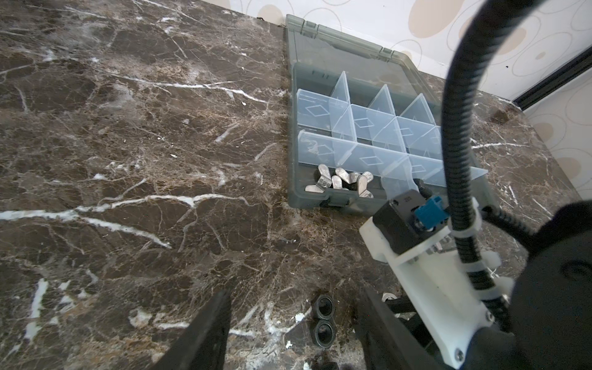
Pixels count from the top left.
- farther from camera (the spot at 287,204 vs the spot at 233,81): spot at 233,81
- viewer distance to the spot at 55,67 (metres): 0.244
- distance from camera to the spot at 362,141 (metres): 0.334
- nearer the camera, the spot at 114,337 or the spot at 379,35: spot at 114,337
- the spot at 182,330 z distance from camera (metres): 0.176
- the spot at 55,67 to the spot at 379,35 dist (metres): 0.570
